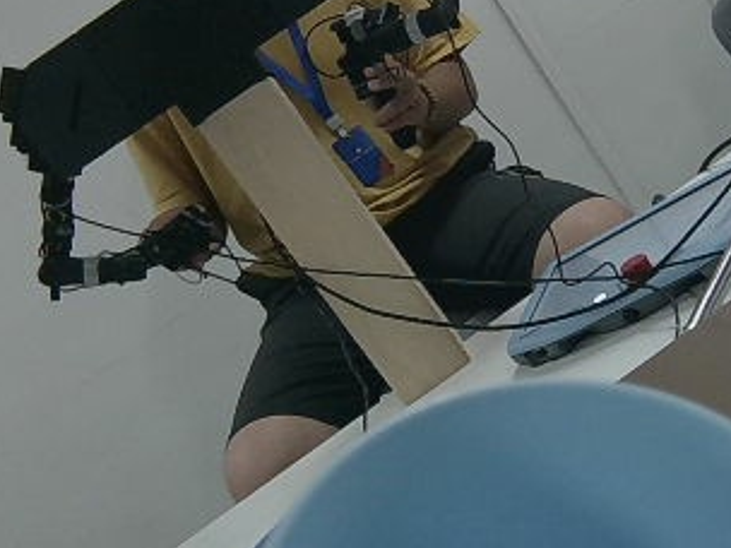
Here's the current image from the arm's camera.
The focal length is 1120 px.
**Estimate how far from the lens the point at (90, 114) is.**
1.21 metres

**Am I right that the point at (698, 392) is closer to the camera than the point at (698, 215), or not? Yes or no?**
Yes

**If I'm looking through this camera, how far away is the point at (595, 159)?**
2.51 metres

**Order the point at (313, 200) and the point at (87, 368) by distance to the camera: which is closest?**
The point at (313, 200)

